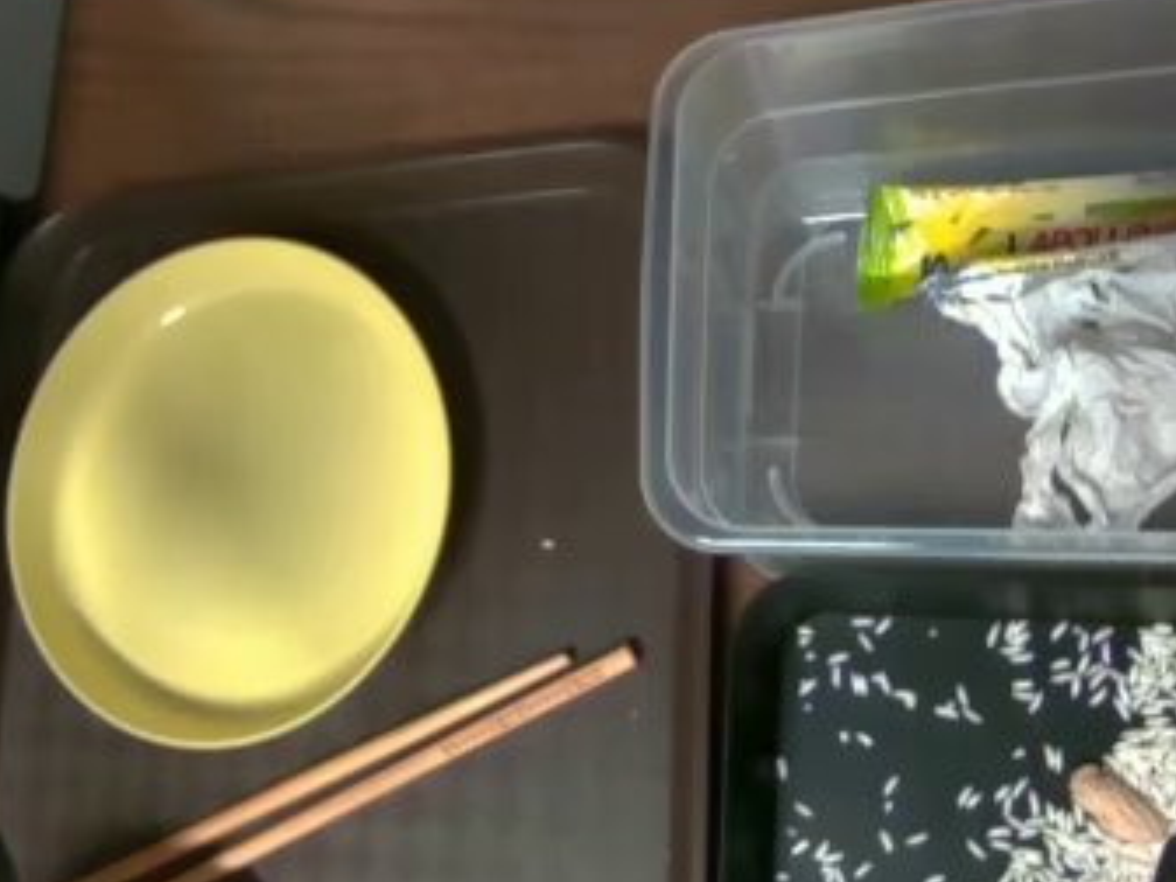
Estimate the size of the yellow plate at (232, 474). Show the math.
Physical span ≈ 18.7 cm
Edge pixels: (114, 723), (344, 262)
Span in pixels = sqrt((344 - 114)^2 + (723 - 262)^2) = 515 px
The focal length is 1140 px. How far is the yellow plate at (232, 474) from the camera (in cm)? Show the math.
Depth = focal length * physical span / span in pixels = 1140 * 18.7 / 515 = 41.4 cm
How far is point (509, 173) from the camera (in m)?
0.406
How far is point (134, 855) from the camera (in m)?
0.413
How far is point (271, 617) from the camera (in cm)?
41.2
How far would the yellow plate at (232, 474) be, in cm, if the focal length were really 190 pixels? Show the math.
Depth = focal length * physical span / span in pixels = 190 * 18.7 / 515 = 6.9 cm
